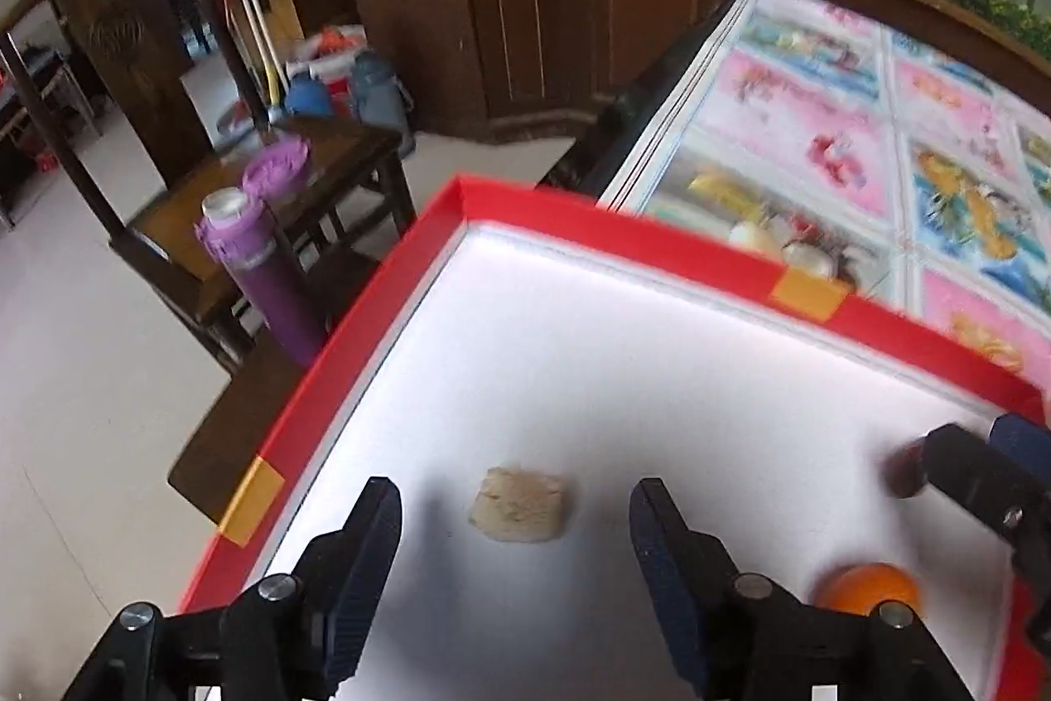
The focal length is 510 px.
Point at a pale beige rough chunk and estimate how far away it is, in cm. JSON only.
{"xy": [522, 514], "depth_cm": 12.8}
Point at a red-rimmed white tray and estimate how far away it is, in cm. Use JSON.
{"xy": [687, 282], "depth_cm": 17.7}
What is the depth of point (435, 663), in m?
0.12
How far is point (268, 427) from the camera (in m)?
0.48
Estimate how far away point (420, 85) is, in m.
1.41
